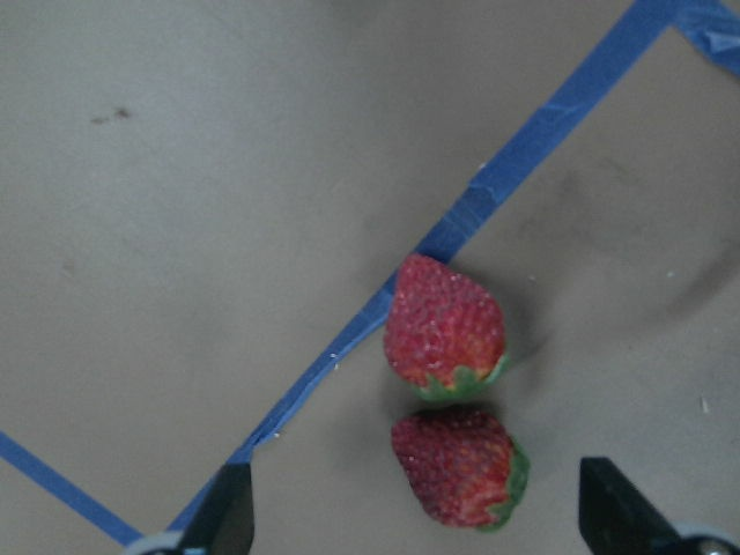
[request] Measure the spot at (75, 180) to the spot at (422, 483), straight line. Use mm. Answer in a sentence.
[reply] Measured point to point, the spot at (75, 180) and the spot at (422, 483) are 132 millimetres apart.
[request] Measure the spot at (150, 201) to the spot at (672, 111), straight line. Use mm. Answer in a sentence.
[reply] Measured point to point, the spot at (150, 201) and the spot at (672, 111) are 142 millimetres apart.
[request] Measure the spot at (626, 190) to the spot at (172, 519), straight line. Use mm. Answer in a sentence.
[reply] Measured point to point, the spot at (626, 190) and the spot at (172, 519) are 181 millimetres apart.
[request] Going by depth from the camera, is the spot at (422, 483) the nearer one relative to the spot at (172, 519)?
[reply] yes
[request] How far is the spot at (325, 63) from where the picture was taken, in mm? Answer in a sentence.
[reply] The z-distance from the camera to the spot at (325, 63) is 139 millimetres.
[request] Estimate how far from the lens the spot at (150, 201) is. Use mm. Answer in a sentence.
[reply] In camera coordinates, the spot at (150, 201) has a depth of 156 millimetres.
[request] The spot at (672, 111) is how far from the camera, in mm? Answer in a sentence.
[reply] Measured from the camera, the spot at (672, 111) is 133 millimetres away.
